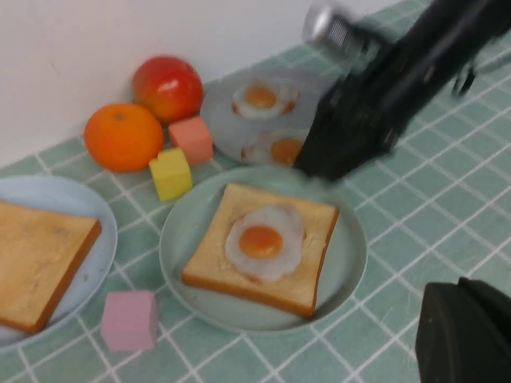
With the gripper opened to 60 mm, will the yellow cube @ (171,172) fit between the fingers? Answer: yes
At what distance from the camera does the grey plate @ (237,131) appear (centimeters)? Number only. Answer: 56.5
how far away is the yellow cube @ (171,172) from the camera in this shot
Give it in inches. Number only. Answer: 18.5
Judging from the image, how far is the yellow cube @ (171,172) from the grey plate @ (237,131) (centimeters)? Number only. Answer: 12.4
